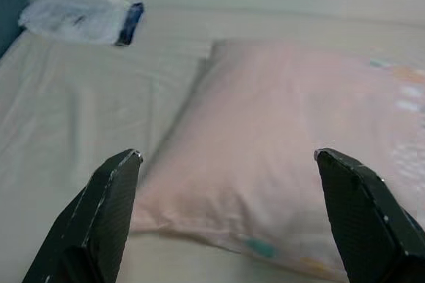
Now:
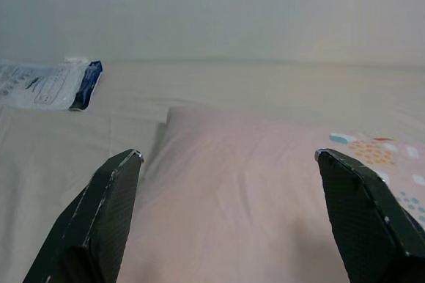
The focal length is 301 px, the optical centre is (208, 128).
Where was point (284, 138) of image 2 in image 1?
[328, 57]
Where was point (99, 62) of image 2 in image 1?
[141, 4]
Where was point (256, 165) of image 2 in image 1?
[304, 75]
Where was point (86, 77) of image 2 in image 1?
[129, 17]
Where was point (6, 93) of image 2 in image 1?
[56, 28]
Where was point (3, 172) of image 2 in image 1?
[61, 93]
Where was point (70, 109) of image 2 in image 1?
[115, 44]
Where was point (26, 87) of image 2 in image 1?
[74, 24]
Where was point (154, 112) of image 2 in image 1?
[194, 50]
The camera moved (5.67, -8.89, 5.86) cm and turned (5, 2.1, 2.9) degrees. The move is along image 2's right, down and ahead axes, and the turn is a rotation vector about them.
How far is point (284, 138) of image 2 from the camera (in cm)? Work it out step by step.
In image 1: (328, 57)
Lens distortion: small
Corrected for the turn = (328, 57) rotated by (-5, -2.1, -2.9) degrees = (311, 80)
Shift in y = 80 - 138 = -58 px
Pixels from centre = 80 - 128 = -48 px
Depth = (focal length · move down - pixels from centre · move ahead) / shift = (301 · (-8.89) - (-48) · 5.86) / (-58) = (-2675.89 - (-281.28)) / (-58) = -2394.61 / (-58) = 41.3 cm
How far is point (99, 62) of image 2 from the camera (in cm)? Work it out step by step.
In image 1: (141, 4)
Lens distortion: small
Corrected for the turn = (141, 4) rotated by (-5, -2.1, -2.9) degrees = (126, 36)
Shift in x = 126 - 99 = 27 px
Pixels from centre = 126 - 208 = -82 px
Depth = (focal length · move right - pixels from centre · move ahead) / shift = (301 · 5.67 - (-82) · 5.86) / 27 = (1706.67 - (-480.52)) / 27 = 2187.19 / 27 = 81.0 cm
